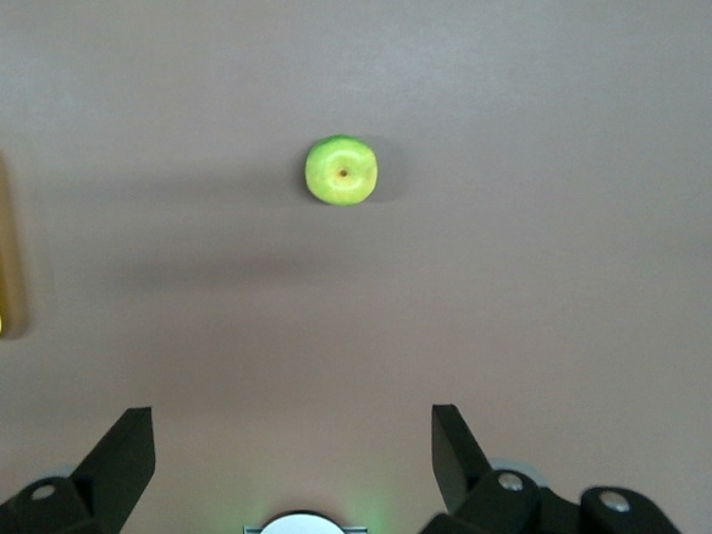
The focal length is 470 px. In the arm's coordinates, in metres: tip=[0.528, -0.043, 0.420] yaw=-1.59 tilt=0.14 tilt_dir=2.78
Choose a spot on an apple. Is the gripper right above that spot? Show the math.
Apple: at (341, 166)
Spot straight below the gripper: (328, 203)
Offset right in the picture ≈ 0.016 m
Offset up in the picture ≈ 0.051 m
Picture right, in the arm's axes = (cos(yaw), sin(yaw)) = (cos(-1.59), sin(-1.59)) = (-0.019, -1.000)
Picture up, in the arm's axes = (-sin(yaw), cos(yaw)) = (1.000, -0.019)
Move = offset right × picture right + offset up × picture up = 0.016 × (-0.019, -1.000) + 0.051 × (1.000, -0.019) = (0.051, -0.017) m
New position = tip + move = (0.528, -0.043) + (0.051, -0.017) = (0.579, -0.060) m
Distance to move = √(0.051² + (-0.017)²) = 0.054 m
Lined up (within 0.02 m)? 0.054 ≥ 0.02, so no
